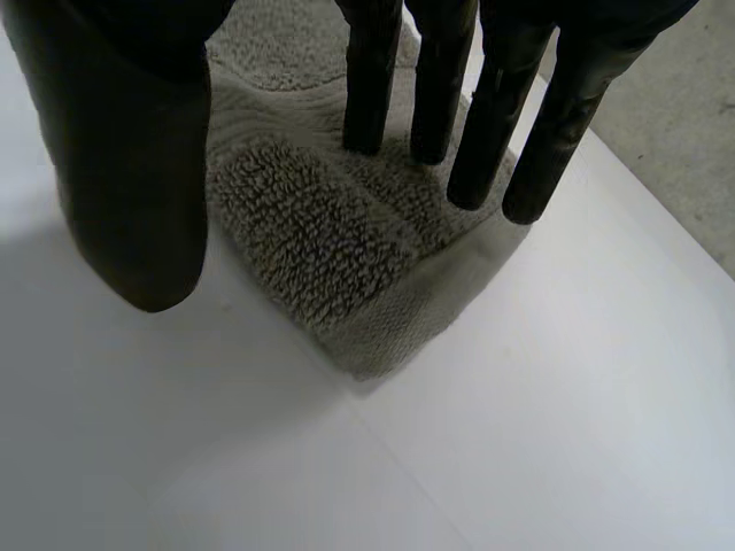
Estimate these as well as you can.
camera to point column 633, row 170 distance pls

The depth is 54 centimetres.

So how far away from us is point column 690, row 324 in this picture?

The depth is 33 centimetres.

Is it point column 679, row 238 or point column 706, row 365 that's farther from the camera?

Probably point column 679, row 238.

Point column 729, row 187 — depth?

That's 50 centimetres.

